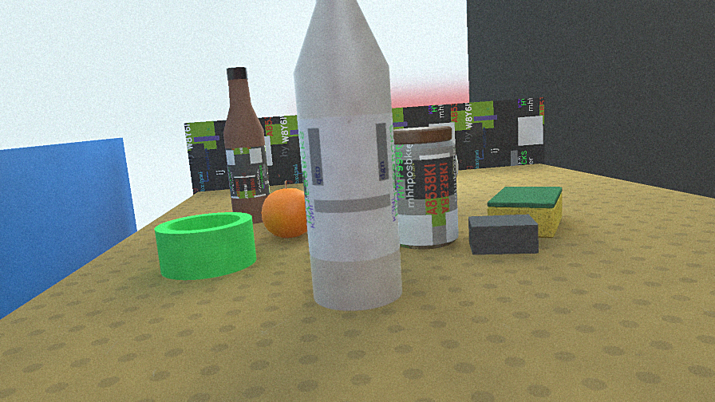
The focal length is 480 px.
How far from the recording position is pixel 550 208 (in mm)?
533

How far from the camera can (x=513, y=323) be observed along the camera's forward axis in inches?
13.24

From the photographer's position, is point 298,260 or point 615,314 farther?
point 298,260

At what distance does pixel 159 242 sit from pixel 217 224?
8.3cm

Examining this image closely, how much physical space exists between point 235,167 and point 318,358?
0.46 metres

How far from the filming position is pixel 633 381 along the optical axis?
0.846ft

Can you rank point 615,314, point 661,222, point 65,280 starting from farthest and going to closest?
point 661,222, point 65,280, point 615,314

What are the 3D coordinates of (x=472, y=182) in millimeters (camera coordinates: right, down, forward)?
(232, -38, 977)

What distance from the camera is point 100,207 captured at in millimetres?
970

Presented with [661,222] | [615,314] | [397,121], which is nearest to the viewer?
[615,314]

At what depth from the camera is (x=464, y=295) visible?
39.2 centimetres

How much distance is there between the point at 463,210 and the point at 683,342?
1.400 ft

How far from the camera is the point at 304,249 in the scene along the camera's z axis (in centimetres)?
56.6

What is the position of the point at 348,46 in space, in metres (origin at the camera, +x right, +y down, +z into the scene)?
(-0.007, -0.112, 0.349)

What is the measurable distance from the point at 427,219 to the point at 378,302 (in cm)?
16.1

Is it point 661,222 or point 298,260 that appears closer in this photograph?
point 298,260

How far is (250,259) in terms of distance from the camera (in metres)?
0.52

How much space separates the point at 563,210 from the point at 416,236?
0.27 meters

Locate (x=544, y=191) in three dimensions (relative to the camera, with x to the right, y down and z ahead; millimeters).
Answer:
(235, -13, 605)

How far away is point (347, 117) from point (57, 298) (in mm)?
332

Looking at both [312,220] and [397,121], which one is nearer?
[312,220]

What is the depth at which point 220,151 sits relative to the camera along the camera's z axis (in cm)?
111.8

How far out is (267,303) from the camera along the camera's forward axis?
0.41m
